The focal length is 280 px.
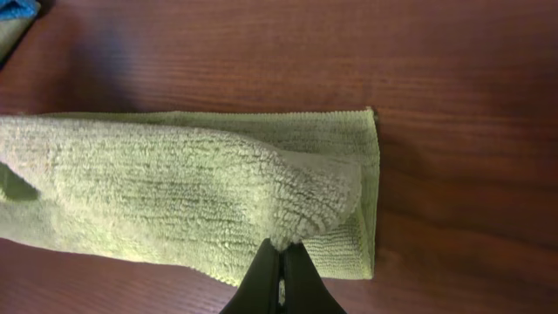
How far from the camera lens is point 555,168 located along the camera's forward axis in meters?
0.143

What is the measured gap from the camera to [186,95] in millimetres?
228

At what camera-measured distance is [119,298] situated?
0.190 meters

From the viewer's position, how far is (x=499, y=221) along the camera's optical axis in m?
0.143

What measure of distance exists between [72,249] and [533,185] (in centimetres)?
28.8

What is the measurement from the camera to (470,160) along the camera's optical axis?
155 millimetres

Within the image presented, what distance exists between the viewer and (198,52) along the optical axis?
239 millimetres

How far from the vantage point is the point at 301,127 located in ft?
0.615

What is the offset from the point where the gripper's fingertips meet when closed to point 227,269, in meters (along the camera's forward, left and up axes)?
(0.064, 0.028, -0.029)

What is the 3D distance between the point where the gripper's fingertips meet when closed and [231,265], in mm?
71

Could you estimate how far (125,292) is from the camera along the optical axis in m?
0.190

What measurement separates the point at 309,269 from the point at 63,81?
1.058 ft

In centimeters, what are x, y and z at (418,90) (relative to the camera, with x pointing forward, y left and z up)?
(17.5, -8.8, 4.1)

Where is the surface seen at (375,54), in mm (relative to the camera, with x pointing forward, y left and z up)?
(191, -67, 69)

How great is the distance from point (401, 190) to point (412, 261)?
0.038 m

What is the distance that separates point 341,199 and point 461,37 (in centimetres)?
14.5

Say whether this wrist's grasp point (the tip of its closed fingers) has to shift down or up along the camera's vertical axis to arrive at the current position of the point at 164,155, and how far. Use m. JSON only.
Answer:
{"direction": "up", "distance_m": 0.035}

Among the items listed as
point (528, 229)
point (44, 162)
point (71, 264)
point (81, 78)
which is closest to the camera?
point (528, 229)

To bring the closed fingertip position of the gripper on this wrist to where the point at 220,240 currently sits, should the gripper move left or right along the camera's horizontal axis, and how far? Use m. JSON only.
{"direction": "left", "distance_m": 0.031}

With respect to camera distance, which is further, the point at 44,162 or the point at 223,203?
the point at 44,162

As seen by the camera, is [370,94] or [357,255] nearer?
[357,255]

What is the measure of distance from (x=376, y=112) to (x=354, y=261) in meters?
0.091

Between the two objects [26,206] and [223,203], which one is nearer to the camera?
[223,203]

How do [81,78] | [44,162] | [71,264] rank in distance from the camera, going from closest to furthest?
[44,162] < [71,264] < [81,78]

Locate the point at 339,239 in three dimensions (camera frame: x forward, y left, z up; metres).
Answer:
(0.153, -0.034, -0.045)

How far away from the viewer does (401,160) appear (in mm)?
165

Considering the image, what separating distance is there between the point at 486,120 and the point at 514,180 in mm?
35
